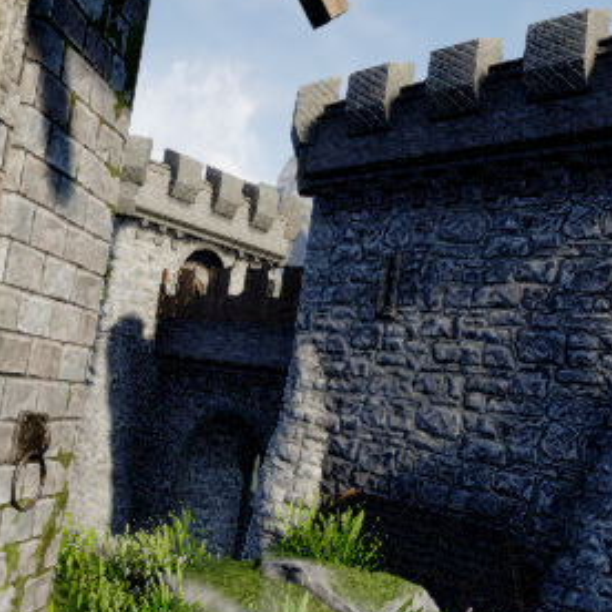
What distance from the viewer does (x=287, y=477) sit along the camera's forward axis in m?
20.7

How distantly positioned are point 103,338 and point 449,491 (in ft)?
52.5

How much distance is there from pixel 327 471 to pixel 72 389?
17637 millimetres

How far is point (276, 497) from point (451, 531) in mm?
5138

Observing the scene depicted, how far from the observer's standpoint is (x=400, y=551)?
17.8 meters

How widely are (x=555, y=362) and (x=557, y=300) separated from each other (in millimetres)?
1415

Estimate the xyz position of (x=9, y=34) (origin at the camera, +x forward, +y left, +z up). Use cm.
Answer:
(244, 109, 100)

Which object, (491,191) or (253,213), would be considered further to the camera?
(253,213)

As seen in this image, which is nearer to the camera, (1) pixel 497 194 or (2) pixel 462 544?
(2) pixel 462 544

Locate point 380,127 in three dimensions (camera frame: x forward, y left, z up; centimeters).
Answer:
(2049, -188, 496)

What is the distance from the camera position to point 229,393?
2774cm

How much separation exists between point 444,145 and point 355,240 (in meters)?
3.61

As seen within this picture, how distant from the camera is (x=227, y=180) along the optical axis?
32.2 metres

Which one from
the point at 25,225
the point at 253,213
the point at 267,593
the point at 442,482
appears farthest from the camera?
the point at 253,213

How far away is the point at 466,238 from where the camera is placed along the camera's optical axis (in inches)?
754

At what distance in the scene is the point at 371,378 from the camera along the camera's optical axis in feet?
66.0

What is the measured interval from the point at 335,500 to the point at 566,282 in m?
7.90

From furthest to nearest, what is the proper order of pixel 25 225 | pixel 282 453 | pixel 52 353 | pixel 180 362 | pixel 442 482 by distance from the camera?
pixel 180 362 > pixel 282 453 > pixel 442 482 > pixel 52 353 > pixel 25 225

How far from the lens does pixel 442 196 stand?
19813mm

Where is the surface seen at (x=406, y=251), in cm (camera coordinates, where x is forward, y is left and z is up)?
(2016, -255, 147)

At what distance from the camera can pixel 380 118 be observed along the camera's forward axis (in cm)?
2045

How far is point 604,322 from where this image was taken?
662 inches

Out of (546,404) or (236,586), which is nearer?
(236,586)
